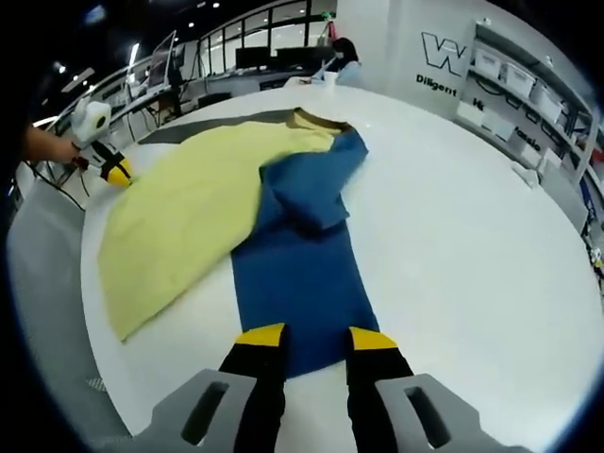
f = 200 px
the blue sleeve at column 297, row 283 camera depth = 14.1 centimeters
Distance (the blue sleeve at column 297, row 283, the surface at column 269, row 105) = 53.5 centimeters
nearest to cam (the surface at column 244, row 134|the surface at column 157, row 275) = the surface at column 157, row 275
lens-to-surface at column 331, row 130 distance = 31.8 centimeters
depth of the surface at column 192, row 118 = 44.4 centimeters
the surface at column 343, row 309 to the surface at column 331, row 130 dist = 30.3 centimeters
